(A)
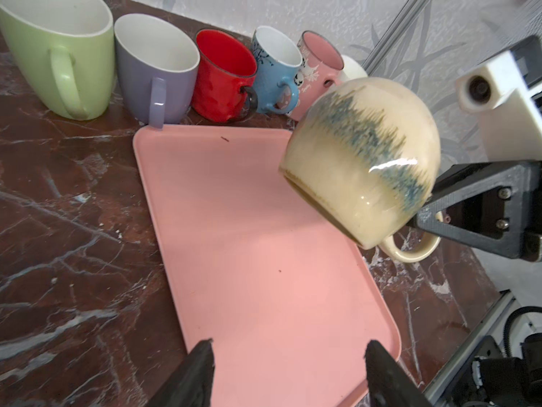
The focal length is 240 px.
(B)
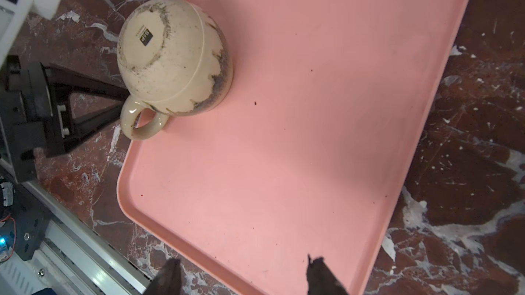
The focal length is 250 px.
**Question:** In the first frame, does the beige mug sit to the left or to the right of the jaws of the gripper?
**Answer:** Right.

